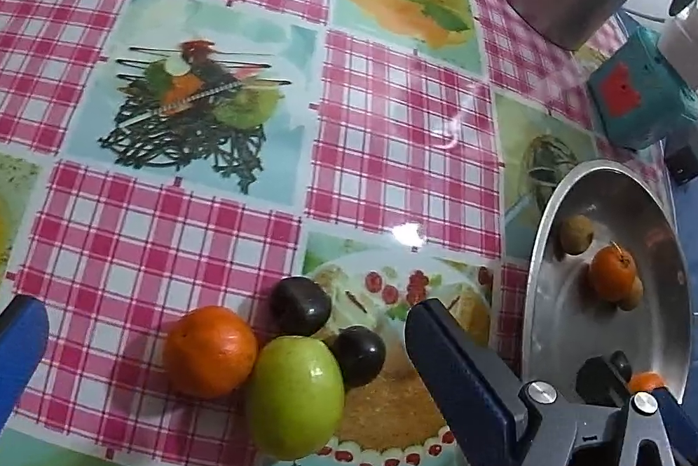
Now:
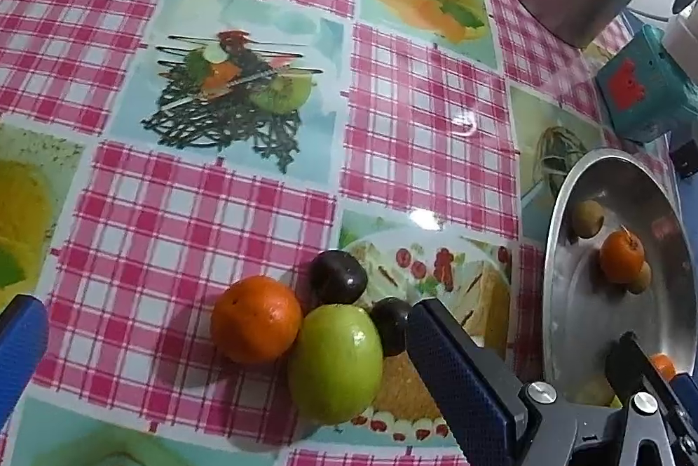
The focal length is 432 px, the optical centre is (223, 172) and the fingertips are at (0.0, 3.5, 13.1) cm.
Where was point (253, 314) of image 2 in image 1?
[202, 348]
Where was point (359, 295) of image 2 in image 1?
[322, 324]
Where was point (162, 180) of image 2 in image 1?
[117, 202]
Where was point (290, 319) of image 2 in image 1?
[243, 353]
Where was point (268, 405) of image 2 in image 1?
[226, 436]
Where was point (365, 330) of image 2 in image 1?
[323, 365]
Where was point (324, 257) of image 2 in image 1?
[285, 284]
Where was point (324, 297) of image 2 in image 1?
[284, 327]
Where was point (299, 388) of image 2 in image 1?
[256, 421]
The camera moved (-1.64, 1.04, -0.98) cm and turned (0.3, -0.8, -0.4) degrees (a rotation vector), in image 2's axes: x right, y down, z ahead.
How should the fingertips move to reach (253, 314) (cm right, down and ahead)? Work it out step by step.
Match in image 1: (202, 348)
Lens distortion: small
With the camera's turn undone = (202, 348) rotated by (-0.3, 0.8, 0.4) degrees = (207, 350)
Disparity in x = 207 - 253 = -46 px
Pixels from centre = 207 - 223 = -16 px
Depth = (focal length × move right - pixels from centre × move ahead) / disparity = (432 × (-1.64) - (-16) × (-0.98)) / (-46) = (-708.48 - 15.68) / (-46) = -724.16 / (-46) = 15.7 cm
Right of the camera ≈ 1.1 cm
Down from the camera ≈ 5.4 cm
From the fingertips = (right, down, depth) - fingertips = (1.1, 5.4, 15.7) - (0.0, 3.5, 13.1) = (1.1, 1.9, 2.6) cm
Between the fingers? no
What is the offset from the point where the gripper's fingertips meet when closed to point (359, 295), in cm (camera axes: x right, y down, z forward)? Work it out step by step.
Match in image 1: (322, 324)
Lens distortion: small
With the camera's turn undone = (322, 324) rotated by (-0.3, 0.8, 0.4) degrees = (327, 328)
Disparity in y = 328 - 295 = 33 px
Pixels from centre = 328 - 172 = 156 px
Depth = (focal length × move down - pixels from centre × move ahead) / disparity = (432 × 1.04 - 156 × (-0.98)) / 33 = (449.28 - (-152.88)) / 33 = 602.16 / 33 = 18.2 cm
Right of the camera ≈ 6.2 cm
Down from the camera ≈ 5.5 cm
From the fingertips = (right, down, depth) - fingertips = (6.2, 5.5, 18.2) - (0.0, 3.5, 13.1) = (6.2, 2.0, 5.1) cm
Between the fingers? no
